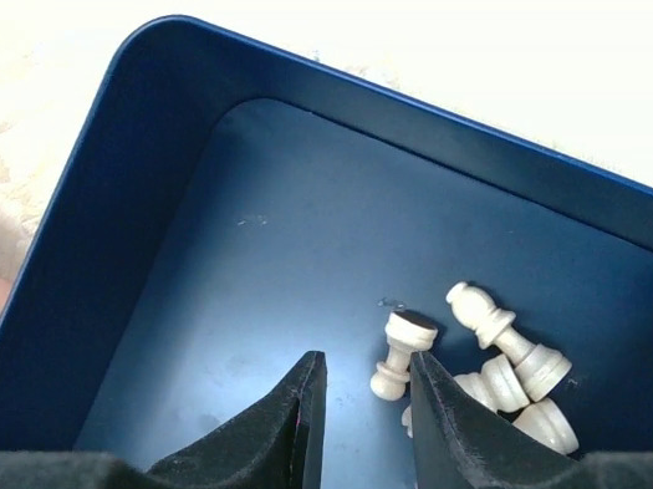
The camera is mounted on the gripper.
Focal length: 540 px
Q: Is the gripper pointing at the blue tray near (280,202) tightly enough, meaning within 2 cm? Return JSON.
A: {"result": false}
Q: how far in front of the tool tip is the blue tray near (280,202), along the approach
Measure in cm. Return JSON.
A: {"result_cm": 7}
